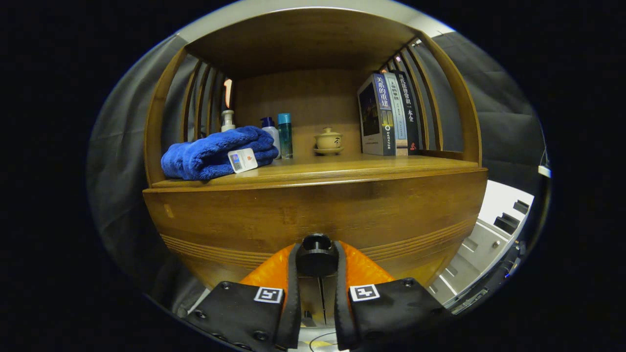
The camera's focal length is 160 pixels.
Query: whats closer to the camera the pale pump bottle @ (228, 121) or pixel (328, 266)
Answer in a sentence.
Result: Weighing the pale pump bottle @ (228, 121) against pixel (328, 266) for camera distance, the nearer is pixel (328, 266).
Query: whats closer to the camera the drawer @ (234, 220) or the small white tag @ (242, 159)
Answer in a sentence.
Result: Weighing the drawer @ (234, 220) against the small white tag @ (242, 159) for camera distance, the nearer is the drawer.
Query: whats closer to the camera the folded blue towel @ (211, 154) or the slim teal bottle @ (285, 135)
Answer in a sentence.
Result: Weighing the folded blue towel @ (211, 154) against the slim teal bottle @ (285, 135) for camera distance, the nearer is the folded blue towel.
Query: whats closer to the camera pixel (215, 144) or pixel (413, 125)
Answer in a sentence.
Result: Weighing pixel (215, 144) against pixel (413, 125) for camera distance, the nearer is pixel (215, 144).
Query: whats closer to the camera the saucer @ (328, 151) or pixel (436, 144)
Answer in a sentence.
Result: Weighing the saucer @ (328, 151) against pixel (436, 144) for camera distance, the nearer is pixel (436, 144).
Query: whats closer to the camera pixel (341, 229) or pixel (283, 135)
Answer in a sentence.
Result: Weighing pixel (341, 229) against pixel (283, 135) for camera distance, the nearer is pixel (341, 229).
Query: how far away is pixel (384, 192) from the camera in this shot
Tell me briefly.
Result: Pixel (384, 192) appears at a camera distance of 15.9 cm.
